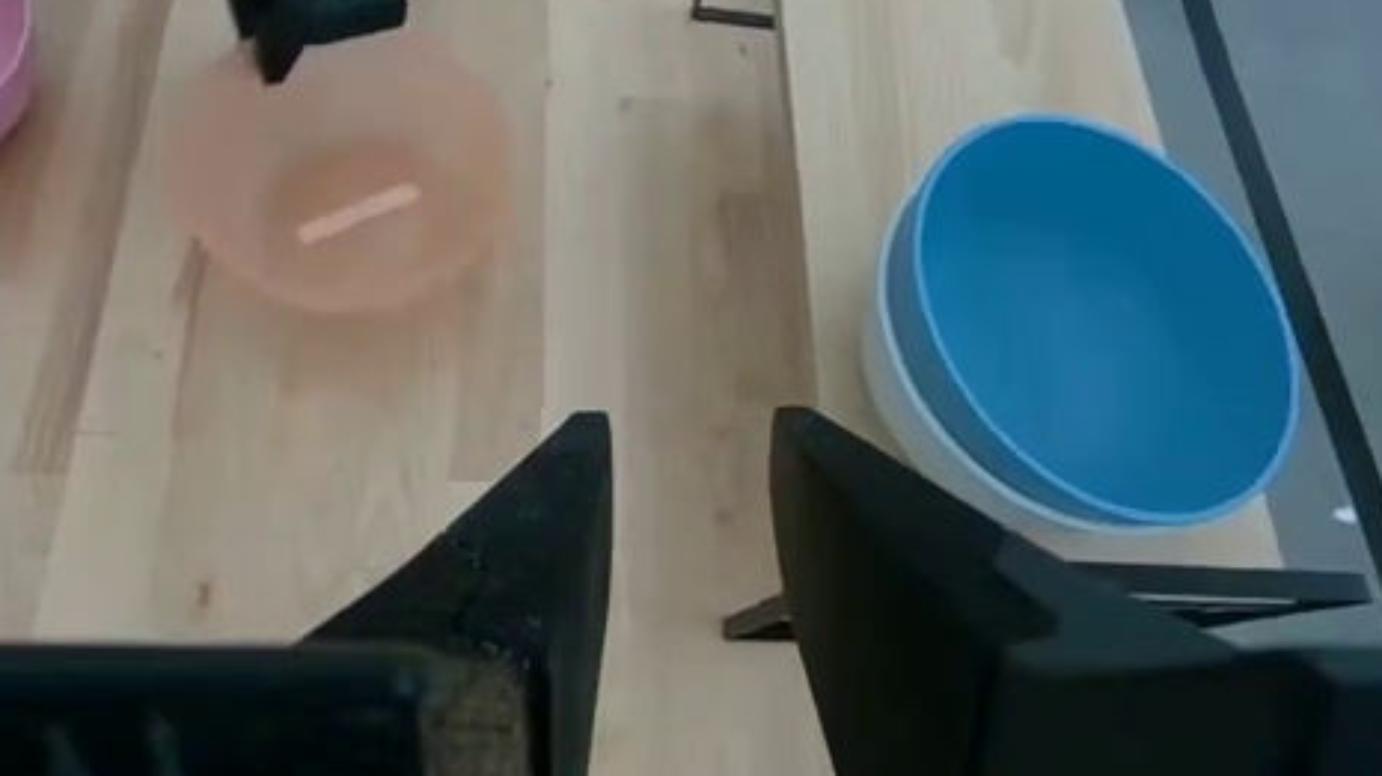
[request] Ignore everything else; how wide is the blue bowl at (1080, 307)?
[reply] 14.8 cm
